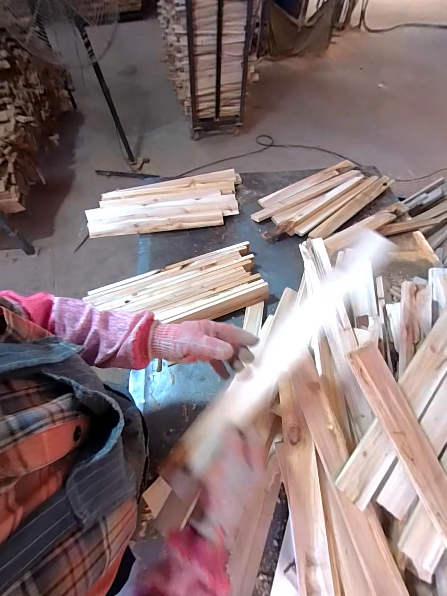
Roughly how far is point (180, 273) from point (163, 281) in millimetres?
55

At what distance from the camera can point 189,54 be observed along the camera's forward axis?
1.979 metres

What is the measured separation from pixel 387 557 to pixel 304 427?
8.32 inches

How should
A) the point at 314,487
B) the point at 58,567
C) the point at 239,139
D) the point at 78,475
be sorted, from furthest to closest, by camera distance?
1. the point at 239,139
2. the point at 314,487
3. the point at 78,475
4. the point at 58,567

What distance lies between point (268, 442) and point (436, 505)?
0.258 meters

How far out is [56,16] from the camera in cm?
147.0

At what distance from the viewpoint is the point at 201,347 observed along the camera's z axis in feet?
1.223

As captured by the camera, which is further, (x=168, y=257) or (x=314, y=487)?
(x=168, y=257)

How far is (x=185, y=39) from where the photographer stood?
1.884 meters

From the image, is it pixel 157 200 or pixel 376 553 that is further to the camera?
pixel 157 200

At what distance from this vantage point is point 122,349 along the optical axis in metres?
0.379

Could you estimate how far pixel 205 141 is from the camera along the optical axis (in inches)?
97.25

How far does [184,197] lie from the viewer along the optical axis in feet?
3.208

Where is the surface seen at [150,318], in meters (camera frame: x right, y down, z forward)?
(-0.119, 0.033, 0.423)

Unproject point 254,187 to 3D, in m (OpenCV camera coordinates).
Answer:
(0.122, -0.447, 1.069)

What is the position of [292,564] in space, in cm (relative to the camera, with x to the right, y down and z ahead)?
(11.8, 45.5, 44.2)

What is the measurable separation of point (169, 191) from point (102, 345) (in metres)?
0.762

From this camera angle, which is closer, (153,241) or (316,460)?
(316,460)

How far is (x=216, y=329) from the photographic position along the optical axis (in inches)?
16.44

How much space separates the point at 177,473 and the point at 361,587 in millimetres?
337

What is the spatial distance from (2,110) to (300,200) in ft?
5.293

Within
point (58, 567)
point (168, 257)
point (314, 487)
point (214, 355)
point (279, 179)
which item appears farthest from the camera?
point (279, 179)

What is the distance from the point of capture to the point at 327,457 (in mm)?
432
